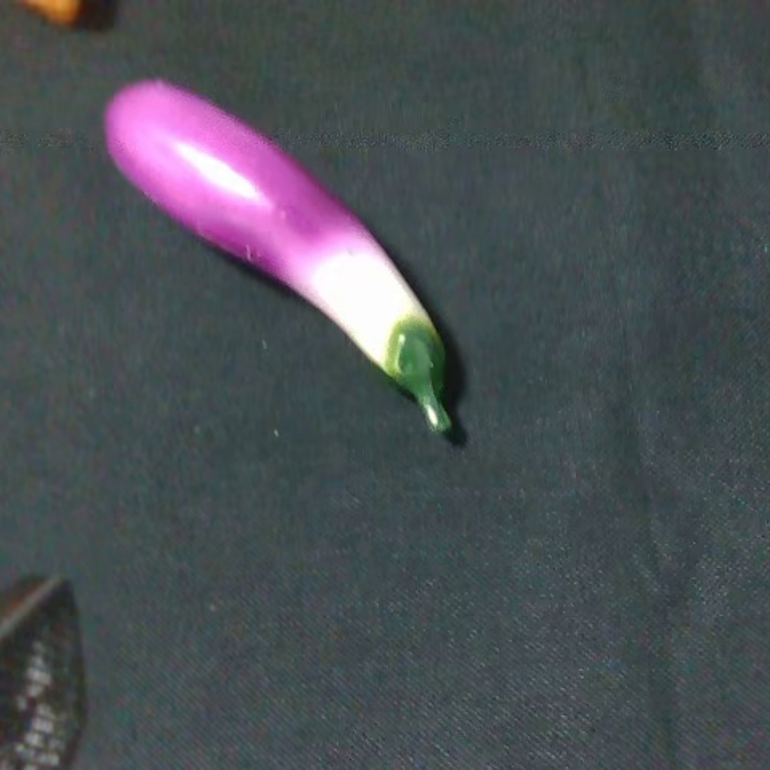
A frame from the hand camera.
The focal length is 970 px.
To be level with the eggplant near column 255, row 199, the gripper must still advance 0.272 meters.
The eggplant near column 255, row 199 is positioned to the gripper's left.
